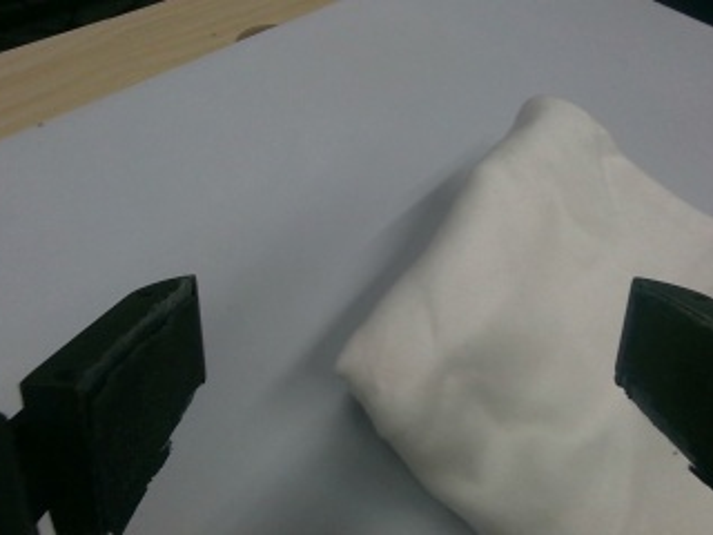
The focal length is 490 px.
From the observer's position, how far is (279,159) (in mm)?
216

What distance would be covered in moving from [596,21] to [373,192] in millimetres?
246

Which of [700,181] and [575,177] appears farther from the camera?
[700,181]

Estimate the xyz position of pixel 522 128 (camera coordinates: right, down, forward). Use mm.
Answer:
(58, -49, 167)

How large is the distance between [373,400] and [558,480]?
0.171 feet

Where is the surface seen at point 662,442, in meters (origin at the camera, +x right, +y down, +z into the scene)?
(0.088, 0.050, 0.135)

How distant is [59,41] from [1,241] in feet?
0.571

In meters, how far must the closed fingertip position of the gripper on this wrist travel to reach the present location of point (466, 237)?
0.039

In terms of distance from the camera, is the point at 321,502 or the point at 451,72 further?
the point at 451,72

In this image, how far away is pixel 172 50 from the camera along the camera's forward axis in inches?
11.58

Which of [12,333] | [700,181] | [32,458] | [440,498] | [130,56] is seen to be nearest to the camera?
[32,458]

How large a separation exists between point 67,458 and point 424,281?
9.3 cm

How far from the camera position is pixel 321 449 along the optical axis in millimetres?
143

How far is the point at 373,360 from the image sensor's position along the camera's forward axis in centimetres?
12.8

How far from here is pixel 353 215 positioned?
20.1cm

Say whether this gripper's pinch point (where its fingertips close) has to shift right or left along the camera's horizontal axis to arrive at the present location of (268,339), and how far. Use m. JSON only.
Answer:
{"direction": "left", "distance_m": 0.042}

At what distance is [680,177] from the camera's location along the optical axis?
239mm

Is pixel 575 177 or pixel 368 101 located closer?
pixel 575 177

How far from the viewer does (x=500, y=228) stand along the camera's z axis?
0.146m

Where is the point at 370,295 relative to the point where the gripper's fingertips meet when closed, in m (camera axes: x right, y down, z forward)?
(-0.007, 0.003, 0.065)

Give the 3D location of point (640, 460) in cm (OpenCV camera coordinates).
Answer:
(7.8, 5.3, 12.9)

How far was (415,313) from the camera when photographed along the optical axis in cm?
13.1

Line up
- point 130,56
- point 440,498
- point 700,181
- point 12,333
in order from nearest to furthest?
1. point 440,498
2. point 12,333
3. point 700,181
4. point 130,56

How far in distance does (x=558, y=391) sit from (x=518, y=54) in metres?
0.231

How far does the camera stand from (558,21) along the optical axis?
0.325 metres

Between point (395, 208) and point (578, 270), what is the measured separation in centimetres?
8.0

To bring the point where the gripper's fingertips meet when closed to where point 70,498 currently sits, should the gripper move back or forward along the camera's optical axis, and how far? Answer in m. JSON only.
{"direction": "back", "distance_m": 0.049}
